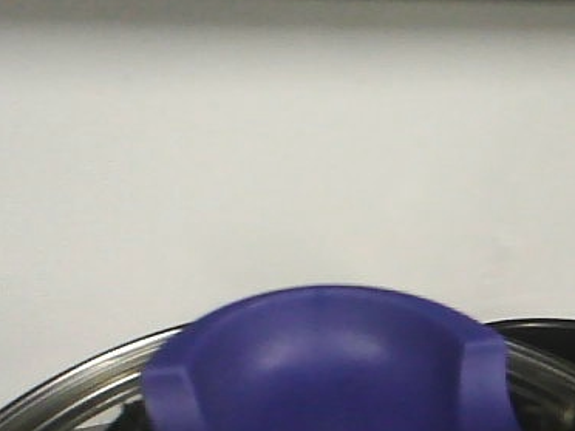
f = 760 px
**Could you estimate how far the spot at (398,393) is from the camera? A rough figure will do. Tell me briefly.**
From the lens, the spot at (398,393) is about 12 centimeters away.

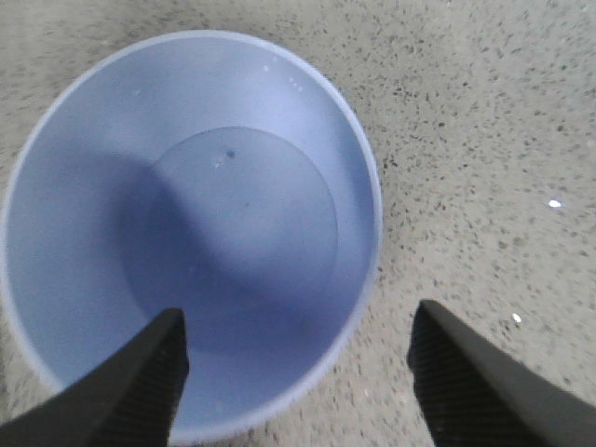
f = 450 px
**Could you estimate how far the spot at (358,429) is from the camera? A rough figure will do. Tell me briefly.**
From the lens, the spot at (358,429) is about 21 centimeters away.

